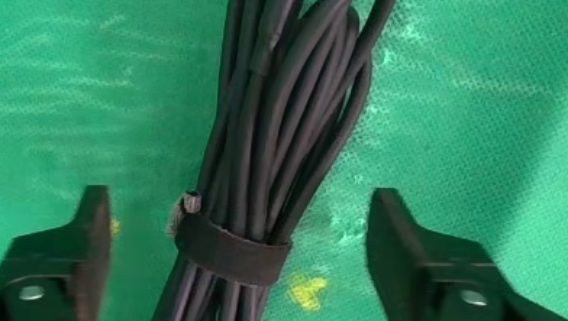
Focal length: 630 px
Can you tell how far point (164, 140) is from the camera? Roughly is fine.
0.17 meters.
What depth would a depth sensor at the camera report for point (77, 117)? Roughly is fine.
0.17 meters.
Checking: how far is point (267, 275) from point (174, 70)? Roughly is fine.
0.06 meters.
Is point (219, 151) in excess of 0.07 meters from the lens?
Yep.
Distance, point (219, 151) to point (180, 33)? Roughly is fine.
0.03 meters.
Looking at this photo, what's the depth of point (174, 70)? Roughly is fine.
0.17 meters.
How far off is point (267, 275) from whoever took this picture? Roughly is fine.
0.16 meters.
